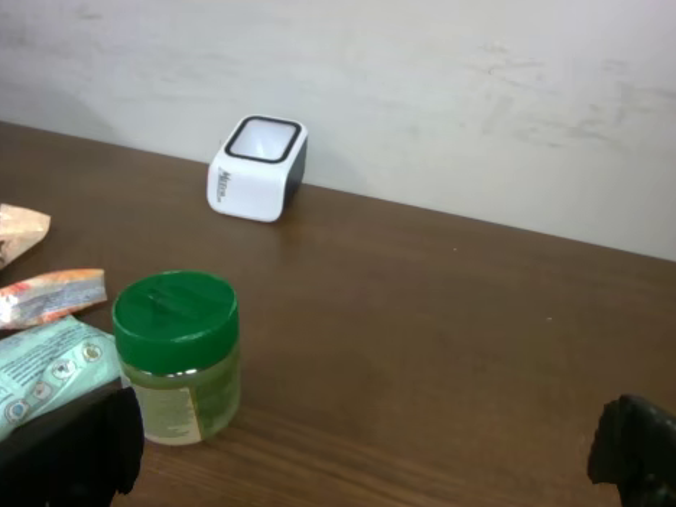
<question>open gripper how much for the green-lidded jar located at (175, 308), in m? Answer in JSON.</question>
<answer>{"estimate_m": 0.060}</answer>
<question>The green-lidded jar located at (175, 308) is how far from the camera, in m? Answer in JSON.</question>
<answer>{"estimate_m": 0.258}</answer>
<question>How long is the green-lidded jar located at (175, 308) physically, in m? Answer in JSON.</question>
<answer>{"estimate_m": 0.100}</answer>
